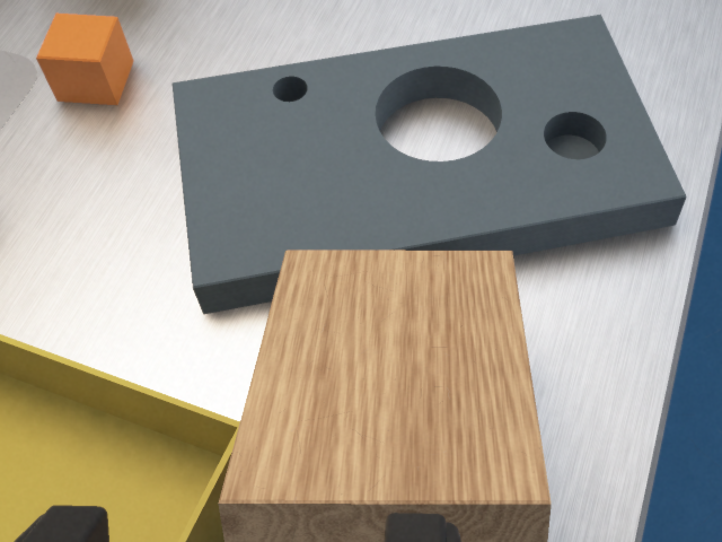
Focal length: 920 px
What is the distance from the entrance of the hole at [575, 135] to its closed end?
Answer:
0.012 m
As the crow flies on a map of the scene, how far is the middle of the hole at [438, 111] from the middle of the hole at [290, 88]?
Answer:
0.052 m
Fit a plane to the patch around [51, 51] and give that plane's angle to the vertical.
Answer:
89 deg
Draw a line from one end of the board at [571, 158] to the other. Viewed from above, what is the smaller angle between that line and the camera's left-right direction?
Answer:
10 deg
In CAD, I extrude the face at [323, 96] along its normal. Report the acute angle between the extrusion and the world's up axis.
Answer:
0 deg
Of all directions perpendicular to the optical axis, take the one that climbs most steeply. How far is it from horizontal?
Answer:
33 deg
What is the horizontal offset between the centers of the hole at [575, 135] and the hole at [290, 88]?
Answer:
0.098 m
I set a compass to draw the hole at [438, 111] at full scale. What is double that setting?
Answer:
0.043 m
